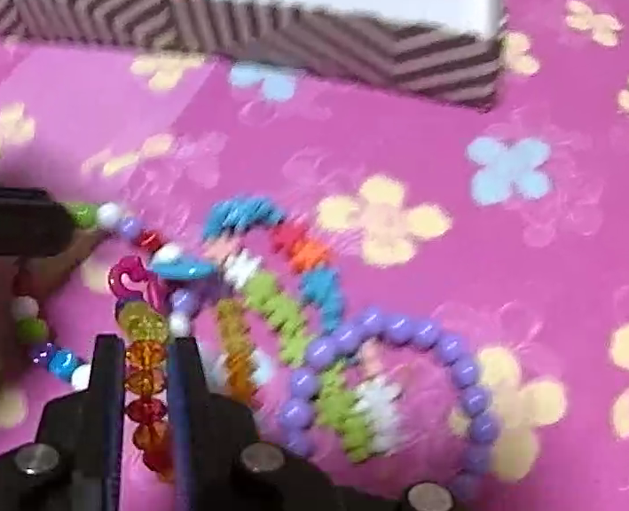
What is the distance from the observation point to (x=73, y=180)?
0.679 feet

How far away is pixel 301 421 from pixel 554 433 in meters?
0.080

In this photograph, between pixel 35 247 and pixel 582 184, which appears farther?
pixel 582 184

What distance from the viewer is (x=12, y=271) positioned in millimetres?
183

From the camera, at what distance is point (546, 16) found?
0.261 m

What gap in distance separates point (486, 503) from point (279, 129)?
158mm

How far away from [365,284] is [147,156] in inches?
4.11

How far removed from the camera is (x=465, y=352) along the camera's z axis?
160 millimetres

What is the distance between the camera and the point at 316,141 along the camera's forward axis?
0.215 m

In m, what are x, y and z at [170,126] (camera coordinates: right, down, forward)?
(-0.060, -0.055, 0.222)

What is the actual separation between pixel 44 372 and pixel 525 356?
0.516 ft

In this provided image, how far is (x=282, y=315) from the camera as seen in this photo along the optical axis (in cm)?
16.5

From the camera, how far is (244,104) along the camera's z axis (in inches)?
8.98

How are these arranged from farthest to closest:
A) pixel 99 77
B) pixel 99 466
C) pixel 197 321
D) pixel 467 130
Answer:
pixel 99 77, pixel 467 130, pixel 197 321, pixel 99 466

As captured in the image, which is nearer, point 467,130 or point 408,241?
point 408,241

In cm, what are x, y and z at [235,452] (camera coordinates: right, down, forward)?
(-1.1, 3.2, 8.4)

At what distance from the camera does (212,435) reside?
8.7cm
